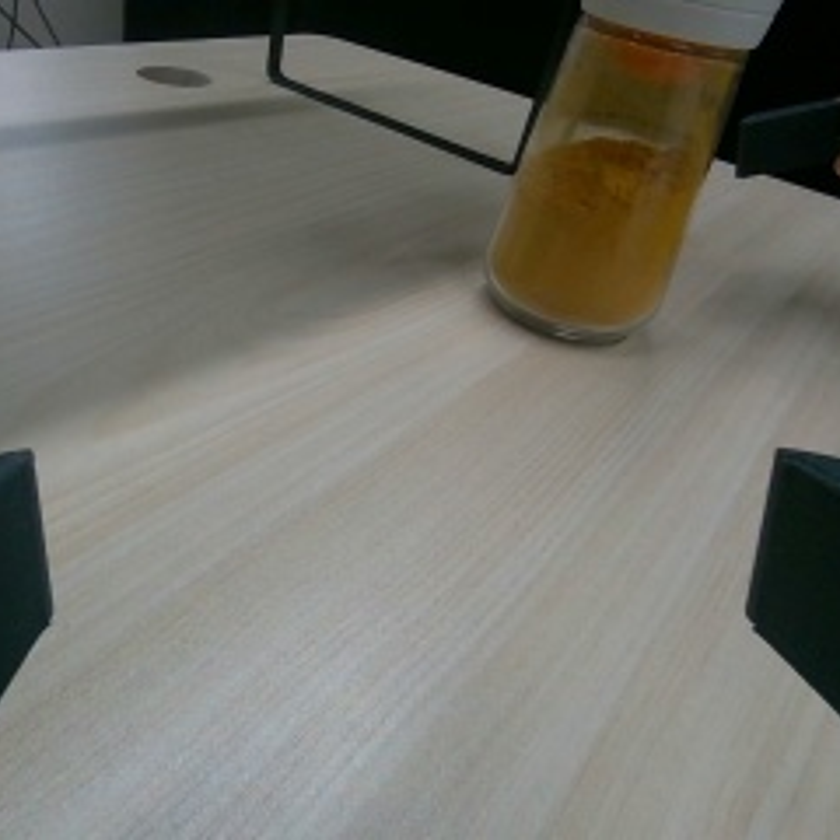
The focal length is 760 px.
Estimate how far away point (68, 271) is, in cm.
32.4
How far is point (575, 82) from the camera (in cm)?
30.5
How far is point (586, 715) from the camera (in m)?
0.178
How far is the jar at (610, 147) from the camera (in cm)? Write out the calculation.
Physical size ≈ 7.0 cm
Edges: (540, 120), (700, 182)
Size in pixels = √((700 - 540)² + (182 - 120)²) = 172 px
Distance from the camera = focal length × physical size / size in pixels = 760 × 7.0 / 172 = 30.9 cm
